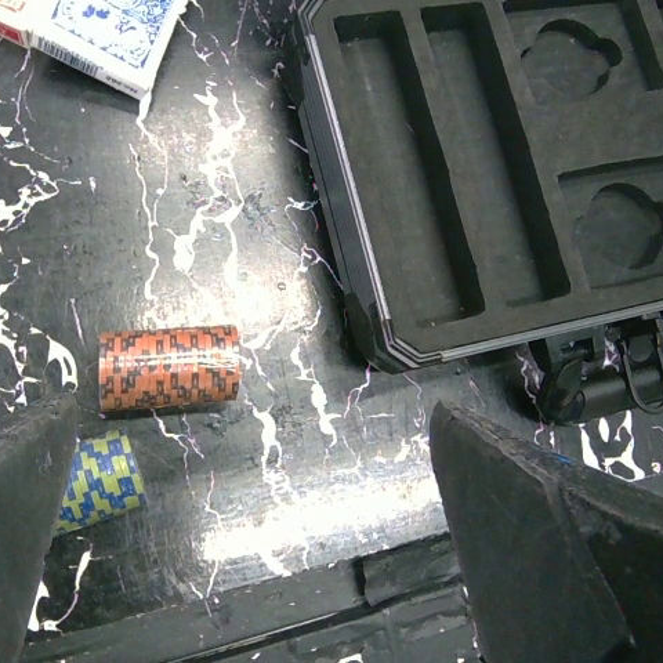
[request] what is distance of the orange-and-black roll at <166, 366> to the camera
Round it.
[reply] 29 cm
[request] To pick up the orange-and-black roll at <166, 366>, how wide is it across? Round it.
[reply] 4 cm
